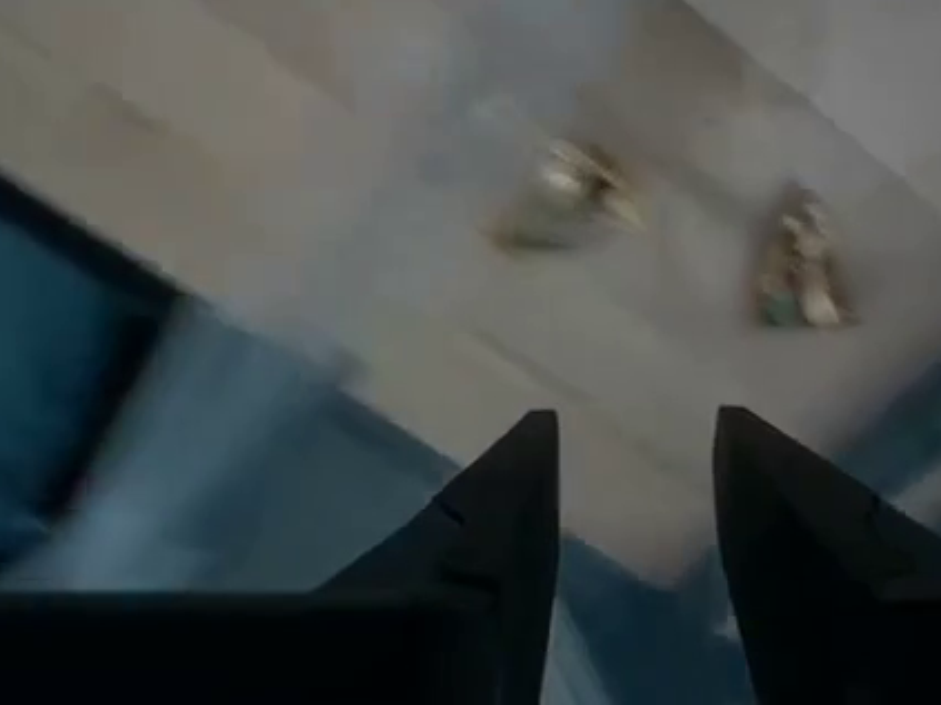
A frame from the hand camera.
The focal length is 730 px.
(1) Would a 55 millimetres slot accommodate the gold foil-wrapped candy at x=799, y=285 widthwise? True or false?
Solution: True.
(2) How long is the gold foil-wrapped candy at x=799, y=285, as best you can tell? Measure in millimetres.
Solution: 39 millimetres.
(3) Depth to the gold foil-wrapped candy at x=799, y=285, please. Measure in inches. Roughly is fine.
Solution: 9 inches.
